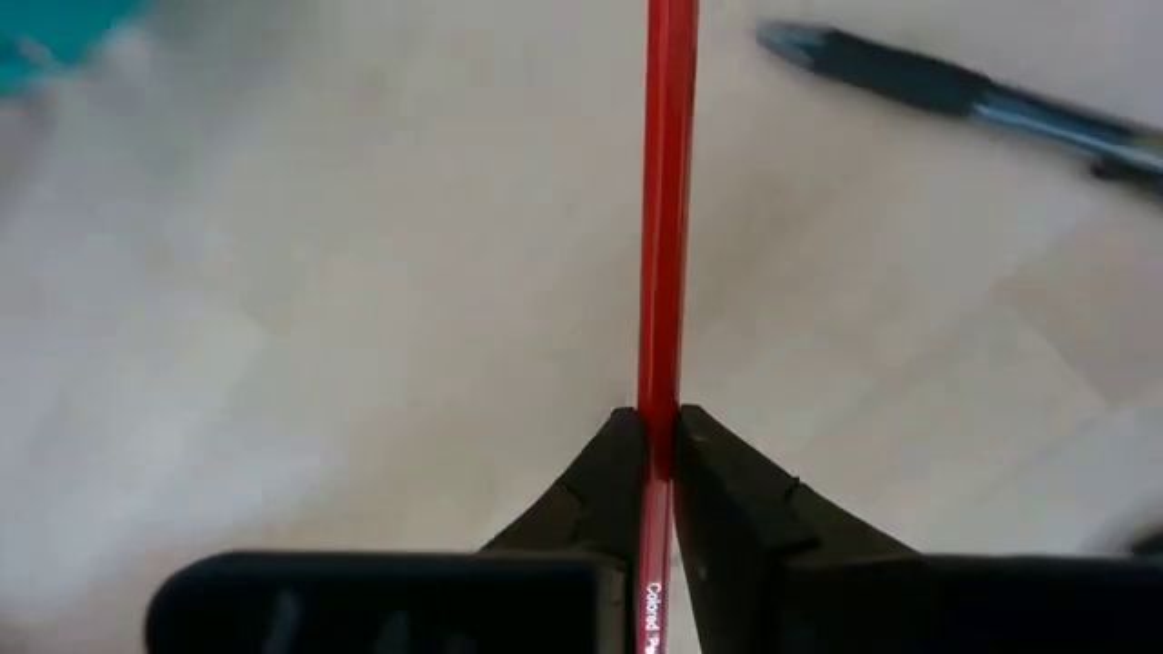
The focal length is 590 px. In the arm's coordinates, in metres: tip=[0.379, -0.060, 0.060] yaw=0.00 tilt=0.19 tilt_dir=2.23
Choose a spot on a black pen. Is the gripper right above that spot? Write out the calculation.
Black pen: pixel (918, 80)
Spot straight below the gripper: (647, 354)
Error right in the image ~ 0.064 m
Error up in the image ~ 0.072 m
Image right, in the arm's axes = (cos(yaw), sin(yaw)) = (cos(0.00), sin(0.00)) = (1.000, 0.000)
Image up, in the arm's axes = (-sin(yaw), cos(yaw)) = (0.000, 1.000)
Move = error right * image right + error up * image up = 0.064 * (1.000, 0.000) + 0.072 * (0.000, 1.000) = (0.064, 0.072) m
Target = tip + move = (0.379, -0.060) + (0.064, 0.072) = (0.443, 0.012) m
Distance to move = sqrt(0.064**2 + 0.072**2) = 0.096 m
Lined up (within 0.02 m)? 0.096 >= 0.02, so no
